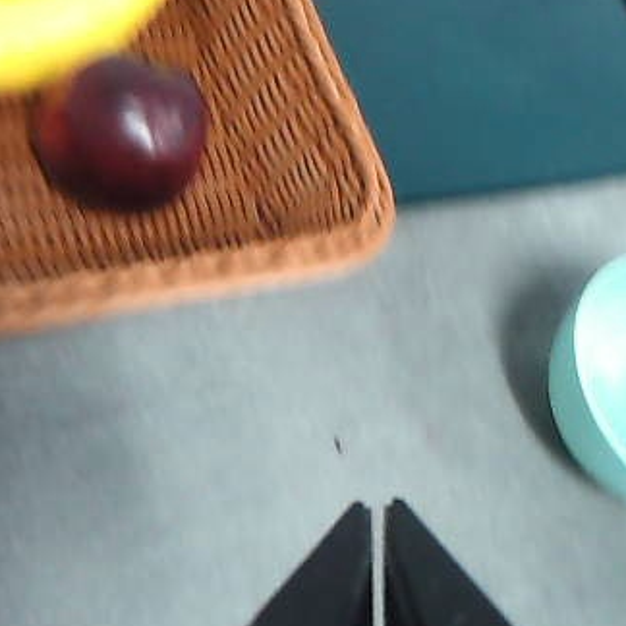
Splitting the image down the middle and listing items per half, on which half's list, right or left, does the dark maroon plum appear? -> Left.
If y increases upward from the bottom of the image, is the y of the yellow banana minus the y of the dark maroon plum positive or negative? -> Positive.
